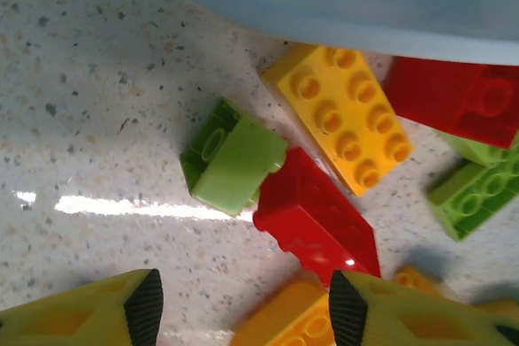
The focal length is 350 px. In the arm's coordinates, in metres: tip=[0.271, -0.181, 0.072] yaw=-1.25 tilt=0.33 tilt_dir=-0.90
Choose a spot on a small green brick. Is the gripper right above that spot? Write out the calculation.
Small green brick: pixel (234, 152)
Where the gripper would land: (203, 194)
Offset right in the picture ≈ 0.005 m
Offset up in the picture ≈ 0.029 m
Picture right, in the arm's axes = (cos(yaw), sin(yaw)) = (cos(-1.25), sin(-1.25)) = (0.315, -0.949)
Picture up, in the arm's axes = (-sin(yaw), cos(yaw)) = (0.949, 0.315)
Move = offset right × picture right + offset up × picture up = 0.005 × (0.315, -0.949) + 0.029 × (0.949, 0.315) = (0.029, 0.004) m
New position = tip + move = (0.271, -0.181) + (0.029, 0.004) = (0.300, -0.177) m
Distance to move = √(0.029² + 0.004²) = 0.029 m
Lined up (within 0.02 m)? 0.029 ≥ 0.02, so no
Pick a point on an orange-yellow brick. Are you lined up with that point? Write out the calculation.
Orange-yellow brick: pixel (328, 84)
Where the gripper would land: (203, 194)
Offset right in the picture ≈ 0.043 m
Offset up in the picture ≈ 0.048 m
Picture right, in the arm's axes = (cos(yaw), sin(yaw)) = (cos(-1.25), sin(-1.25)) = (0.315, -0.949)
Picture up, in the arm's axes = (-sin(yaw), cos(yaw)) = (0.949, 0.315)
Move = offset right × picture right + offset up × picture up = 0.043 × (0.315, -0.949) + 0.048 × (0.949, 0.315) = (0.059, -0.026) m
New position = tip + move = (0.271, -0.181) + (0.059, -0.026) = (0.330, -0.207) m
Distance to move = √(0.059² + (-0.026)²) = 0.064 m
Lined up (within 0.02 m)? 0.064 ≥ 0.02, so no
